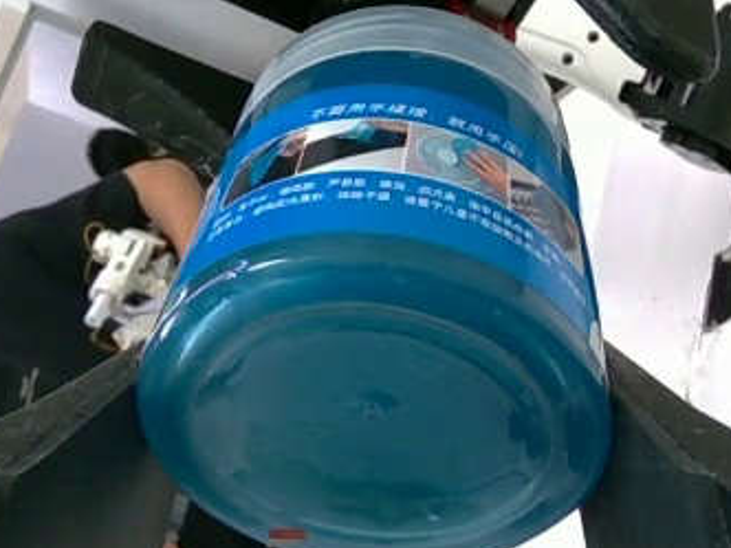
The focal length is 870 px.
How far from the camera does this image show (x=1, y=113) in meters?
2.99

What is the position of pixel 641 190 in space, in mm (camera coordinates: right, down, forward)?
(236, -72, 725)

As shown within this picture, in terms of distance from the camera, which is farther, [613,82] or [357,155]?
[613,82]

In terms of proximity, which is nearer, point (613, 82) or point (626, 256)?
point (613, 82)

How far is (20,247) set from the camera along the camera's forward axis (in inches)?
45.69

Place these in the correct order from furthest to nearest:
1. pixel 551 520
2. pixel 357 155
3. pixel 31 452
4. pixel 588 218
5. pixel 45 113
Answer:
pixel 45 113 > pixel 588 218 > pixel 357 155 > pixel 31 452 > pixel 551 520

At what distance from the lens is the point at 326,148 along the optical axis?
113 mm

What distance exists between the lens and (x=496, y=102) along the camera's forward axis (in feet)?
0.41

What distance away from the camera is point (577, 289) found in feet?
0.35

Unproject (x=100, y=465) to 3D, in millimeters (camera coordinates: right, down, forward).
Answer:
(-30, 22, 100)

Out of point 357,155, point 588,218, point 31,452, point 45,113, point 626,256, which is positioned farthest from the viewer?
point 45,113

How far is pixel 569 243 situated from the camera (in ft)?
0.37

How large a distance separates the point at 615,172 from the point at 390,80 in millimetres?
694

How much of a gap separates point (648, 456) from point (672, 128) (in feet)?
1.40

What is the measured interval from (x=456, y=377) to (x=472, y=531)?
0.216 feet

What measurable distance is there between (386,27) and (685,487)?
0.282 feet

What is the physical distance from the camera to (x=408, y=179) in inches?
4.15

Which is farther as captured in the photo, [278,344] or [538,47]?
[538,47]

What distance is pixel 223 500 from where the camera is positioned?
0.08 m

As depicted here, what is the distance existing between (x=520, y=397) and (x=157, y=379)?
0.04m

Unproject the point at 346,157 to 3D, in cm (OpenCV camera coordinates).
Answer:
(-0.2, -1.5, 11.0)

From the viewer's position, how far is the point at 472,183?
0.350 ft

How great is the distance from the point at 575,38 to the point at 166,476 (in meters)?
0.43
